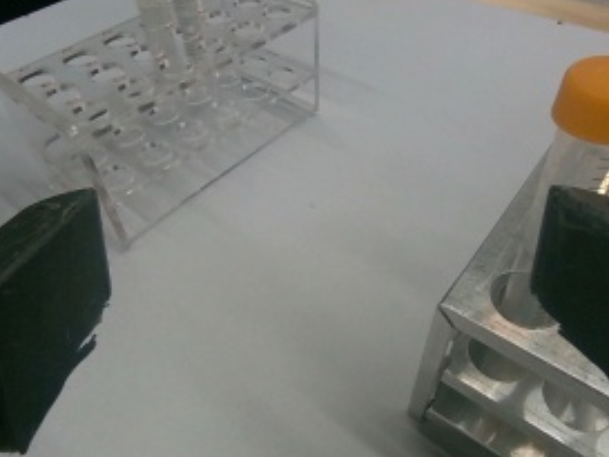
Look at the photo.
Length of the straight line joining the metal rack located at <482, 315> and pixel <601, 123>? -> 5 cm.
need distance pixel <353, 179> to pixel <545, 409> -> 16 cm.
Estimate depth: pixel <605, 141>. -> 11 cm.
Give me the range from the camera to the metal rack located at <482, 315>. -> 13 cm.
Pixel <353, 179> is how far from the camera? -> 28 cm.
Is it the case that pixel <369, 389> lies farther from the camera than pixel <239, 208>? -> Nope.
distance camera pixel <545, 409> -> 14 cm.
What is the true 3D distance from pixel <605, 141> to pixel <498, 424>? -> 10 cm.
